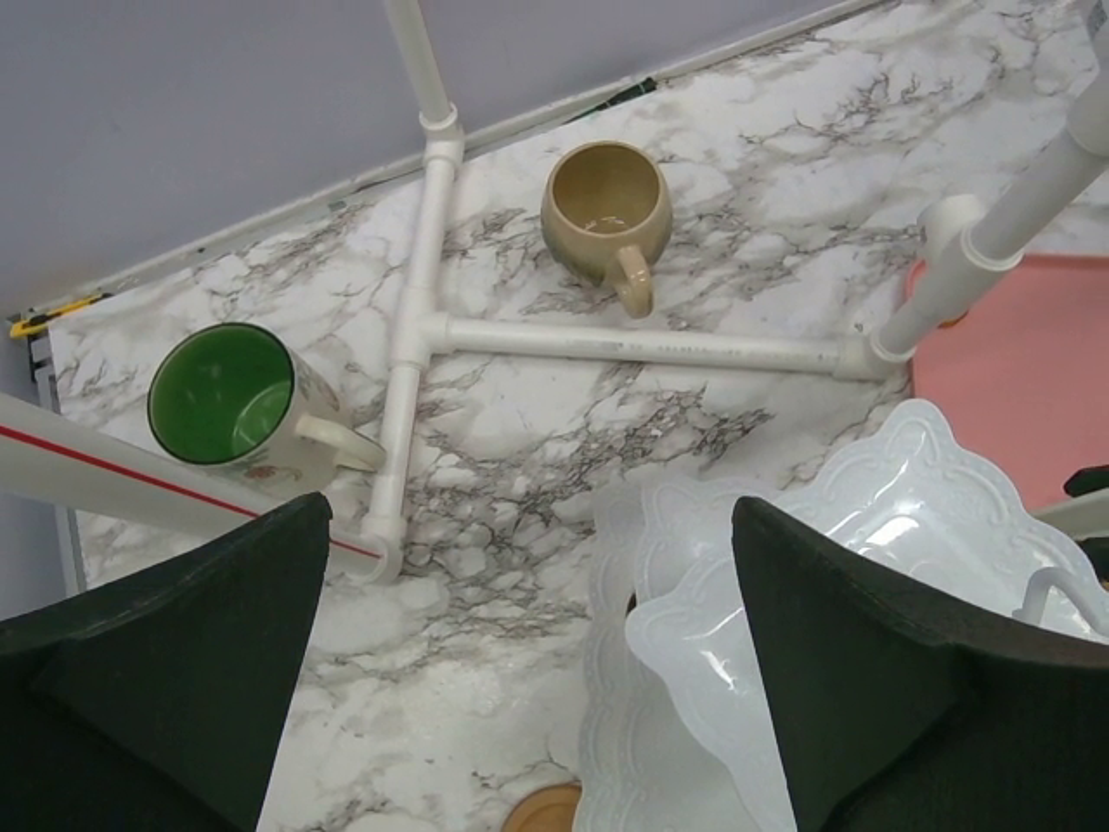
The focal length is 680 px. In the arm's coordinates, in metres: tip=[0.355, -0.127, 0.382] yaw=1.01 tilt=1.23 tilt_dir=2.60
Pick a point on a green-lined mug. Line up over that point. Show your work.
Green-lined mug: pixel (236, 408)
Going straight down, the gripper lands at: (585, 625)
Offset right in the picture ≈ -0.257 m
Offset up in the picture ≈ 0.155 m
Picture right, in the arm's axes = (cos(yaw), sin(yaw)) = (cos(1.01), sin(1.01)) = (0.532, 0.847)
Picture up, in the arm's axes = (-sin(yaw), cos(yaw)) = (-0.847, 0.532)
Move = offset right * picture right + offset up * picture up = -0.257 * (0.532, 0.847) + 0.155 * (-0.847, 0.532) = (-0.268, -0.135) m
Target = tip + move = (0.355, -0.127) + (-0.268, -0.135) = (0.087, -0.262) m
Length of the move = sqrt((-0.268)^2 + (-0.135)^2) = 0.300 m
Lined up before the move (within 0.02 m)? 0.300 >= 0.02, so no
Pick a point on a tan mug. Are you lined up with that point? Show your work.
Tan mug: pixel (607, 215)
Going straight down, the gripper lands at: (585, 625)
Offset right in the picture ≈ 0.025 m
Offset up in the picture ≈ 0.315 m
Picture right, in the arm's axes = (cos(yaw), sin(yaw)) = (cos(1.01), sin(1.01)) = (0.532, 0.847)
Picture up, in the arm's axes = (-sin(yaw), cos(yaw)) = (-0.847, 0.532)
Move = offset right * picture right + offset up * picture up = 0.025 * (0.532, 0.847) + 0.315 * (-0.847, 0.532) = (-0.254, 0.189) m
Target = tip + move = (0.355, -0.127) + (-0.254, 0.189) = (0.101, 0.062) m
Length of the move = sqrt((-0.254)^2 + 0.189^2) = 0.317 m
Lined up (within 0.02 m)? 0.317 >= 0.02, so no
